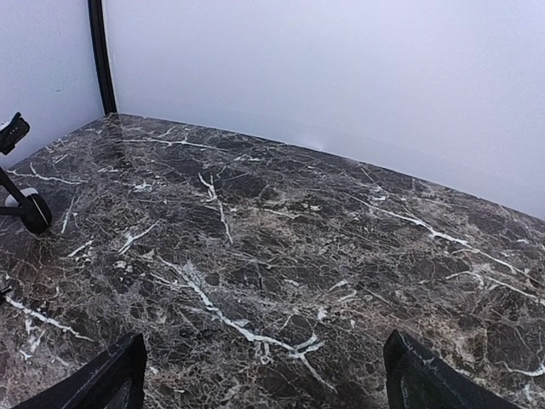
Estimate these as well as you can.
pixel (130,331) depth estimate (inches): 9.2
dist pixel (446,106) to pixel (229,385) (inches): 19.5
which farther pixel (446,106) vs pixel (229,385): pixel (446,106)
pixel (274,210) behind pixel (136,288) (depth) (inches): 4.3
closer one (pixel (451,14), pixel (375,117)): pixel (451,14)
